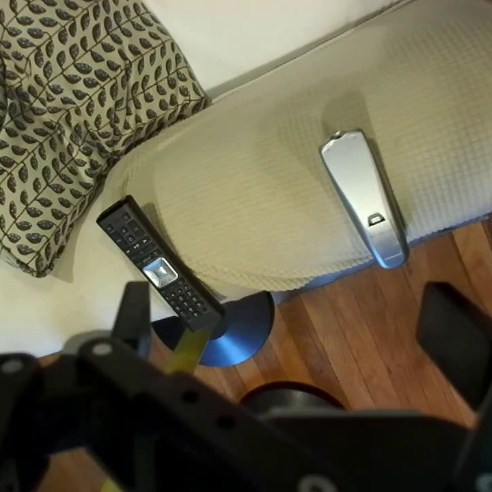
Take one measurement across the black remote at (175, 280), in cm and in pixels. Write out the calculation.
Actual span ≈ 19.6 cm
Edge pixels: (111, 206), (215, 326)
Apparent span = √((215 - 111)² + (326 - 206)²) = 159 px
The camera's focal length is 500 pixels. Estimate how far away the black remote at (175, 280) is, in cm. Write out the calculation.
Depth = focal length · actual span / apparent span = 500 · 19.6 / 159 = 61.6 cm
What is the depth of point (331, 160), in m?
0.491
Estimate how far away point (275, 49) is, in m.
0.684
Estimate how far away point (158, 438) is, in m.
0.093
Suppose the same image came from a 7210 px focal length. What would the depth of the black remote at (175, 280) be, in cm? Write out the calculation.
Depth = focal length · actual span / apparent span = 7210 · 19.6 / 159 = 888.8 cm
